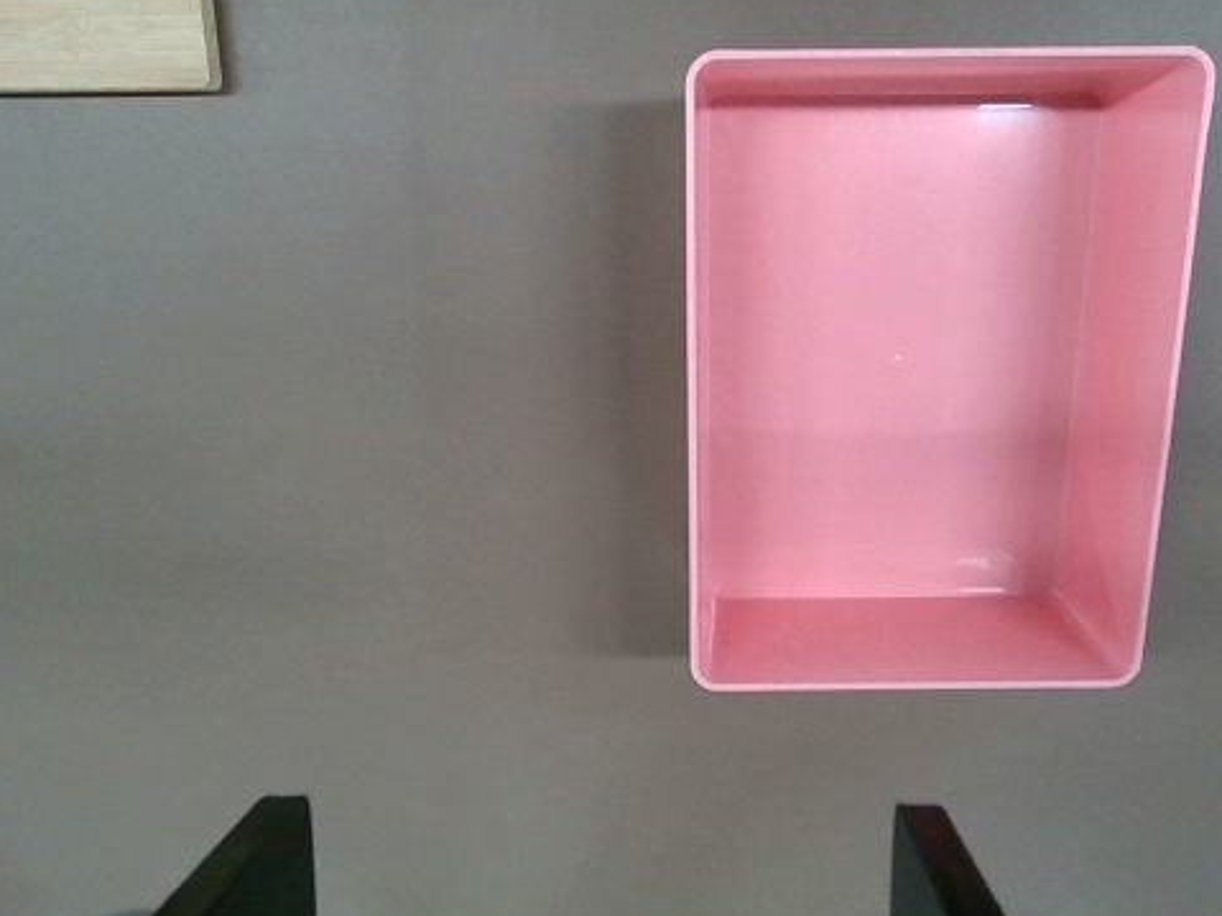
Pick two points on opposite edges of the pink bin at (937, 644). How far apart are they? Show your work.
True size ≈ 32.0 cm
Edges: (950, 52), (950, 687)
Size in pixels = 687 − 52 = 635 px
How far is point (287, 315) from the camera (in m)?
0.57
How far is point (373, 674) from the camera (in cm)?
63.8
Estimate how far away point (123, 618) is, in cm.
62.9
